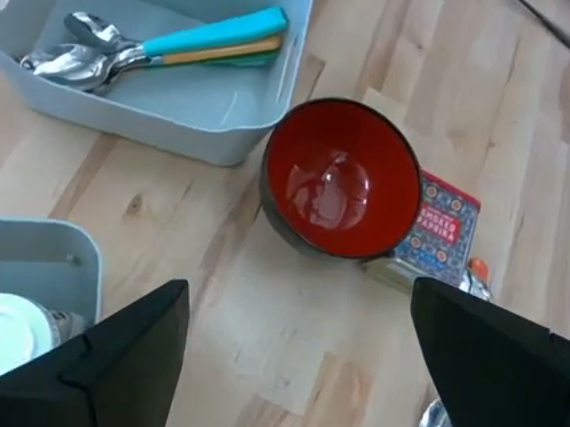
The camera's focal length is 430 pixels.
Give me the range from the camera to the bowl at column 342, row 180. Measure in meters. Roughly 0.326 meters.
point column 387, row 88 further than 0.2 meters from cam Yes
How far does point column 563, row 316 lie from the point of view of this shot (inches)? The depth is 15.5 inches.
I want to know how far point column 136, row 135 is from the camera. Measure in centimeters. It's roughly 30.9 centimeters from the lens.
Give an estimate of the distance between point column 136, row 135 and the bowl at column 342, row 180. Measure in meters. roughly 0.154 meters
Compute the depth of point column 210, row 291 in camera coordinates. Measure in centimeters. About 30.6 centimeters.
